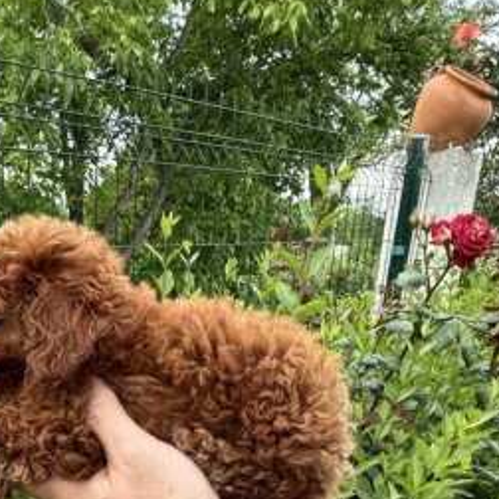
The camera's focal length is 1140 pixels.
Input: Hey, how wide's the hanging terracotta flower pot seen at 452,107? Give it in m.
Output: 0.231
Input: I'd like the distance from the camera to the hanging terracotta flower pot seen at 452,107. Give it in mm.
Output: 3596
